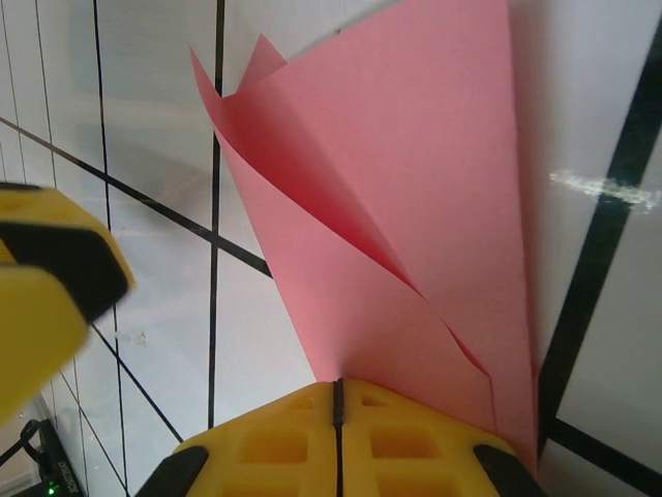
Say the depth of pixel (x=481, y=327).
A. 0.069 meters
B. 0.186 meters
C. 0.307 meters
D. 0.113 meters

A

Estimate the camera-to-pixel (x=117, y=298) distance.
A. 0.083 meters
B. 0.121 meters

A

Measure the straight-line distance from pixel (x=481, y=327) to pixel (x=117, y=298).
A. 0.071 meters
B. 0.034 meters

A

